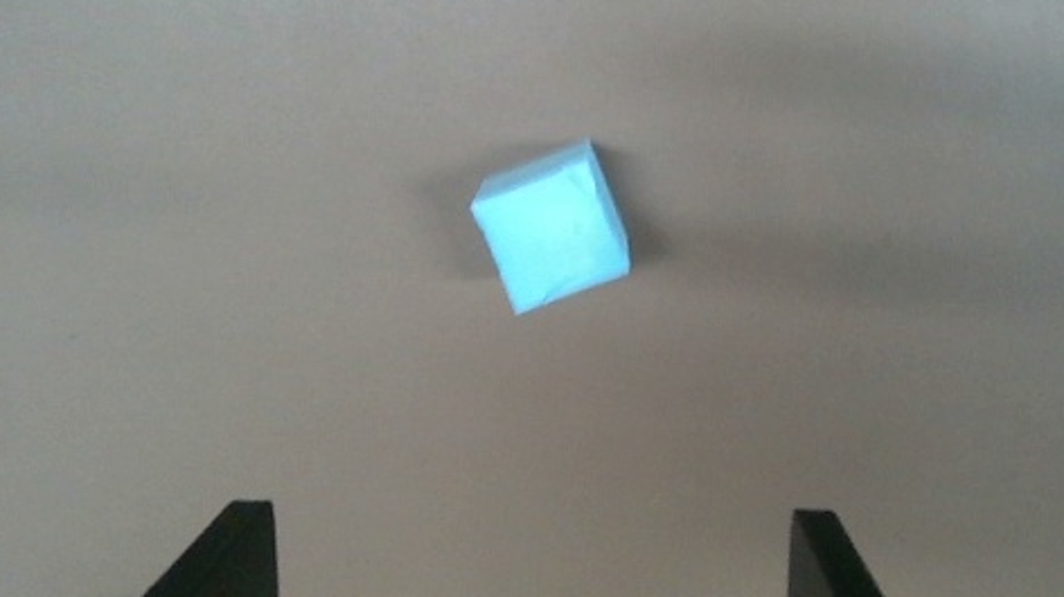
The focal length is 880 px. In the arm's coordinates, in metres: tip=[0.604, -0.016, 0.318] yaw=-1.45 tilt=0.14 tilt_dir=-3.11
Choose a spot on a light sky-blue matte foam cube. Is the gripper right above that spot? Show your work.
Light sky-blue matte foam cube: pixel (548, 219)
Where the gripper would land: (573, 233)
Offset right in the image ≈ -0.011 m
Offset up in the image ≈ 0.007 m
Image right, in the arm's axes = (cos(yaw), sin(yaw)) = (cos(-1.45), sin(-1.45)) = (0.121, -0.993)
Image up, in the arm's axes = (-sin(yaw), cos(yaw)) = (0.993, 0.121)
Move = offset right × image right + offset up × image up = -0.011 × (0.121, -0.993) + 0.007 × (0.993, 0.121) = (0.006, 0.012) m
New position = tip + move = (0.604, -0.016) + (0.006, 0.012) = (0.610, -0.004) m
Distance to move = √(0.006² + 0.012²) = 0.013 m
Lined up (within 0.02 m)? 0.013 < 0.02, so yes
